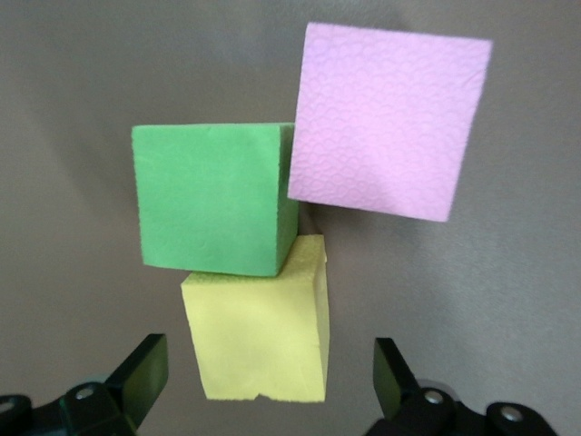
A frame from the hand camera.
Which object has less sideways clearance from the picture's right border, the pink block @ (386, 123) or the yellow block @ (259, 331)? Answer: the pink block
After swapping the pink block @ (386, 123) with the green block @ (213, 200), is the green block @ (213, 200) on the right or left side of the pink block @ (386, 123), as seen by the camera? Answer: right
